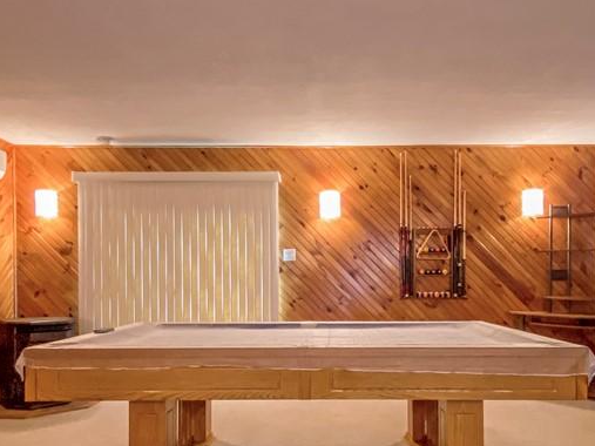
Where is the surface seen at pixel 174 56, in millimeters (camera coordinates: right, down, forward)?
(-782, -1039, 3567)

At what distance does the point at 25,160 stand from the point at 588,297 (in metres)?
6.04

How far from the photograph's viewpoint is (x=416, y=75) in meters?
3.84

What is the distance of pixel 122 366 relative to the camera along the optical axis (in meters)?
2.38

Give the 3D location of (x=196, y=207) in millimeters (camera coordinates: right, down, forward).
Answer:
(-1068, -138, 5756)

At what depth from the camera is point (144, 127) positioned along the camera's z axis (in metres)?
5.21

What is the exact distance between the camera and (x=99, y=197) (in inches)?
228

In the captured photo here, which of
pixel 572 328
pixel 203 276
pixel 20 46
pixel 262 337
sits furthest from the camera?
pixel 203 276

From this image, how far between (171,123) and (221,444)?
2.95m

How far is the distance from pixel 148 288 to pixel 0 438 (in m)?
2.17

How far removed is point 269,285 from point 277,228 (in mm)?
621

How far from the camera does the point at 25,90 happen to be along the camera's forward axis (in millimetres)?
4211

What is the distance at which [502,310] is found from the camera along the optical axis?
5591 mm

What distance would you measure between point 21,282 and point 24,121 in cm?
176

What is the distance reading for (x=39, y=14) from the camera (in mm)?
3000

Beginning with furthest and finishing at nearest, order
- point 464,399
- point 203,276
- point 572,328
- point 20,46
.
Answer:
point 203,276, point 572,328, point 20,46, point 464,399

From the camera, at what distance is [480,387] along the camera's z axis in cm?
229

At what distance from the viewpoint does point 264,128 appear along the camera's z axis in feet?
17.1

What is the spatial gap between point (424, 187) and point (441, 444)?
3.55 meters

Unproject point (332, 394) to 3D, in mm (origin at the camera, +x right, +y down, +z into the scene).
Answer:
(162, 789, 2337)

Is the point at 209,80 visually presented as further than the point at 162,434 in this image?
Yes

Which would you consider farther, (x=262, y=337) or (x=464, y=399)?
(x=262, y=337)

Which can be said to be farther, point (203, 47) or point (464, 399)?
point (203, 47)
